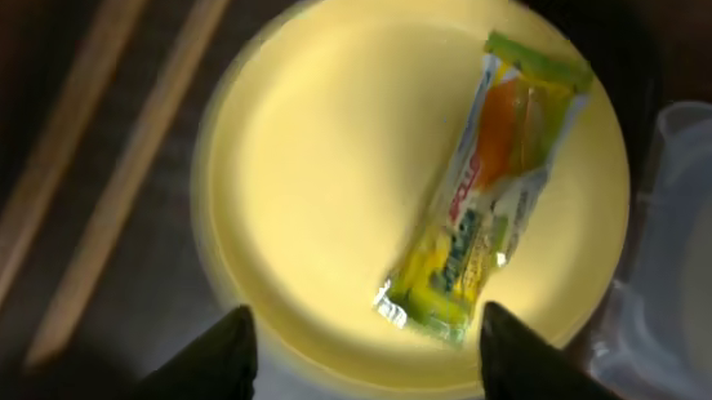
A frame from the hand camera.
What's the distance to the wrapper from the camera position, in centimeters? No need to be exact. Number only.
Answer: 19
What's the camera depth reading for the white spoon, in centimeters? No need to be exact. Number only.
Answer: No white spoon visible
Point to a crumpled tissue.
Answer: Crumpled tissue not visible
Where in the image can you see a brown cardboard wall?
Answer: No brown cardboard wall in view
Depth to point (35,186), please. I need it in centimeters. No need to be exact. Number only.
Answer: 23
